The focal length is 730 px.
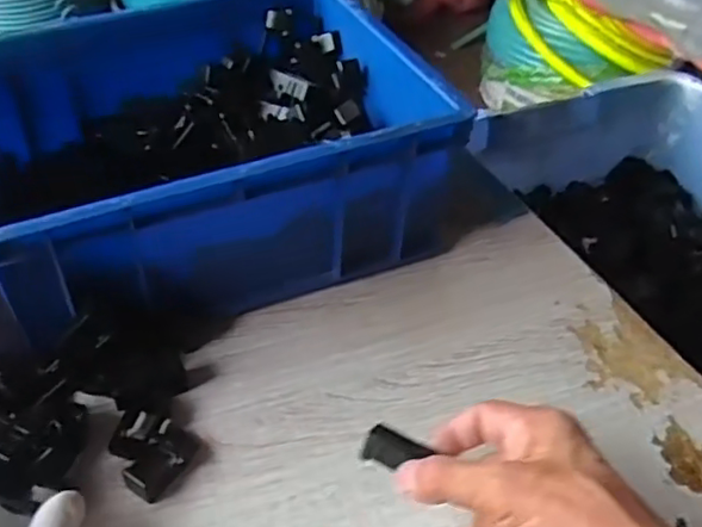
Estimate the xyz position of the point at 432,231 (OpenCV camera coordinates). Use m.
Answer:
(0.060, -0.023, 0.575)

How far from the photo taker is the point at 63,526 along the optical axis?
36.4 cm

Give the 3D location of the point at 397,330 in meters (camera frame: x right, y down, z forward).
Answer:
(0.032, 0.049, 0.529)

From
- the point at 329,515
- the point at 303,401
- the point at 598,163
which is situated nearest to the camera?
the point at 329,515

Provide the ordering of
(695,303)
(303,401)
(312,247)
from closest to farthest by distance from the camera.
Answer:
(303,401)
(312,247)
(695,303)

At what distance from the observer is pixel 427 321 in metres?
0.54

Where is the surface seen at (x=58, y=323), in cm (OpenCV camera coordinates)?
(-19.1, 3.9, 45.5)

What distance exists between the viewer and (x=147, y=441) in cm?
43.2

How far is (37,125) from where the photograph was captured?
62.2 centimetres

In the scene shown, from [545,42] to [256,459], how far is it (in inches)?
69.14

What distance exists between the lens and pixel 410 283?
1.846ft

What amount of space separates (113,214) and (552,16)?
1783 millimetres

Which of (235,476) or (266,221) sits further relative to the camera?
(266,221)

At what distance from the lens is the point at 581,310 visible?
0.56 metres

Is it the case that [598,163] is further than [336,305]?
Yes

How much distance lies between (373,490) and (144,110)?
384 mm

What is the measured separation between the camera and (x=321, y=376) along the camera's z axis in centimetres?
49.9

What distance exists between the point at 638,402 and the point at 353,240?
8.51 inches

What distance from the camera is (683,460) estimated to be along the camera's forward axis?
465 millimetres

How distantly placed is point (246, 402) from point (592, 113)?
2.026ft

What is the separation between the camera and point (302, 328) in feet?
1.72

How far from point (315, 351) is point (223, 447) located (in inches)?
3.86

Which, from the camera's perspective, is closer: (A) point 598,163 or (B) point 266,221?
(B) point 266,221
